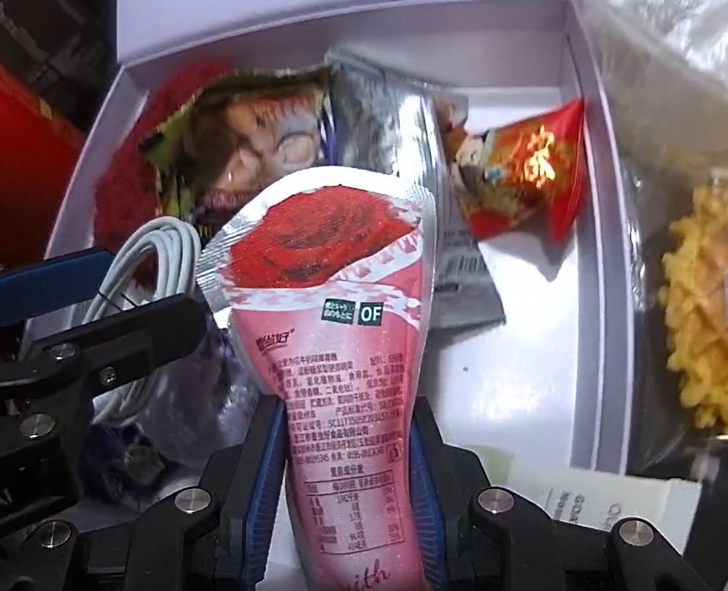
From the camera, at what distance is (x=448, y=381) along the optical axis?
6.64 inches

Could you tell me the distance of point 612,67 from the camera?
12.2 cm

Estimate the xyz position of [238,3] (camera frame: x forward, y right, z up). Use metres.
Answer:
(0.177, -0.055, 0.130)

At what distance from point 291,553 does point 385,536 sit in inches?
3.27

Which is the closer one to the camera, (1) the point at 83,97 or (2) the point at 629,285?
(2) the point at 629,285

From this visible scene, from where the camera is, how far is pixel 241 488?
0.084 m

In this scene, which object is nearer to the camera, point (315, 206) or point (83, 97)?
point (315, 206)

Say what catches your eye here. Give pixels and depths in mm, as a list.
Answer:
- small red sweet packet (524,168): 145 mm
- pink cone-shaped rose packet (347,329): 119 mm

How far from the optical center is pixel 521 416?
0.518 feet

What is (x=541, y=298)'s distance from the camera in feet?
0.549

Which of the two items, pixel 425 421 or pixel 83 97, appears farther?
pixel 83 97

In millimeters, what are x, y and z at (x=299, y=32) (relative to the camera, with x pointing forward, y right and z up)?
(181, -27, 113)

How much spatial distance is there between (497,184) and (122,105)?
189 mm

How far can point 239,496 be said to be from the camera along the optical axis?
81mm

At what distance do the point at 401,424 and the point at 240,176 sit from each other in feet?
0.333

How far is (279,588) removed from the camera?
146 mm

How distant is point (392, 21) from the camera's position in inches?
6.68

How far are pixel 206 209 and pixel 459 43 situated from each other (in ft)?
0.405
